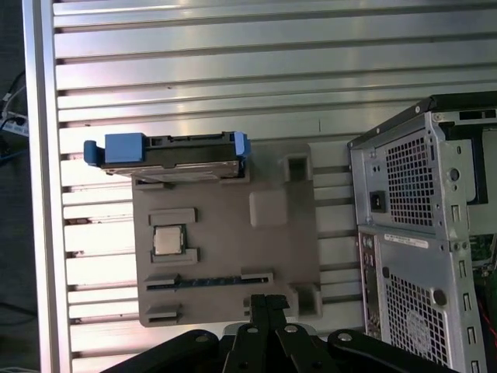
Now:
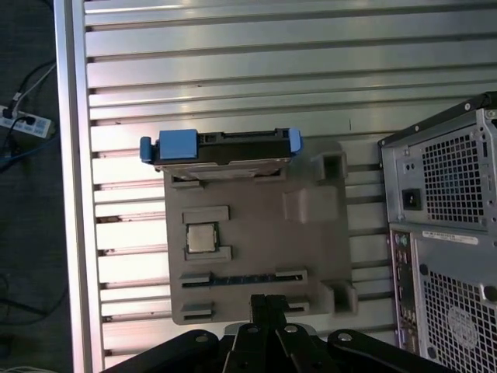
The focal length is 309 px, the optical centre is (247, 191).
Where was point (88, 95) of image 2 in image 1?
[57, 97]
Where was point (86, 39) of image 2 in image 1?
[55, 40]
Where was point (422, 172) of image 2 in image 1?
[386, 175]
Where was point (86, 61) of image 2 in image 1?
[55, 63]
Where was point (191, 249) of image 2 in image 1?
[158, 252]
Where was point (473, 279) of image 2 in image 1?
[425, 283]
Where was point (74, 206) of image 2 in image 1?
[43, 208]
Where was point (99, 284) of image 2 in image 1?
[67, 286]
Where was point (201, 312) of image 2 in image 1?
[166, 315]
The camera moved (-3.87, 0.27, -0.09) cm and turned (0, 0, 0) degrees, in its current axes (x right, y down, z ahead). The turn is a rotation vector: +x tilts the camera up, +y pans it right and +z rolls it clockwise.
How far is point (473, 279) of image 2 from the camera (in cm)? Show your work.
Same point in image 1: (425, 283)
Lens distortion: small
With the camera's turn undone = (425, 283) rotated by (0, 0, 0) degrees = (425, 283)
Shift in x = 425 - 473 = -48 px
Pixels from centre = 425 - 247 = 178 px
Depth = (focal length · move right - pixels from centre · move ahead) / shift = (309 · (-3.87) - 178 · (-0.09)) / (-48) = (-1195.83 - (-16.02)) / (-48) = -1179.81 / (-48) = 24.6 cm
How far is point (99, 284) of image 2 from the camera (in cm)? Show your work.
Same point in image 1: (67, 286)
Lens distortion: small
With the camera's turn undone = (67, 286) rotated by (0, 0, 0) degrees = (67, 286)
Shift in x = 67 - 99 = -32 px
Pixels from centre = 67 - 247 = -180 px
Depth = (focal length · move right - pixels from centre · move ahead) / shift = (309 · (-3.87) - (-180) · (-0.09)) / (-32) = (-1195.83 - 16.2) / (-32) = -1212.03 / (-32) = 37.9 cm
